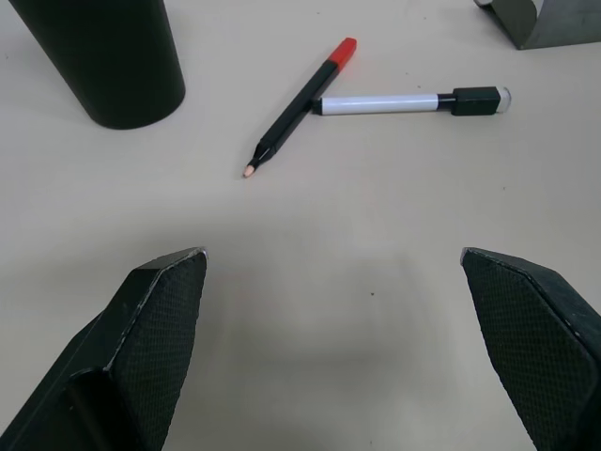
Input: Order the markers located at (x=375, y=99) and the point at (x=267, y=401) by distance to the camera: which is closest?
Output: Pretty sure it's the point at (x=267, y=401).
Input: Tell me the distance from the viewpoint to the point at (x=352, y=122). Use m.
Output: The point at (x=352, y=122) sits about 0.206 m away.
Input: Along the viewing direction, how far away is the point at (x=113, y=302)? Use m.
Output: Estimated at 0.067 m.
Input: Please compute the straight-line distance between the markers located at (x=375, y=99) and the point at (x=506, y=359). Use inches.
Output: Around 6.4 in, point to point.
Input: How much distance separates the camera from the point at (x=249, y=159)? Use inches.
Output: 7.6 in from the camera.
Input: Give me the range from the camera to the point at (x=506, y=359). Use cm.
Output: About 8.0 cm from the camera.
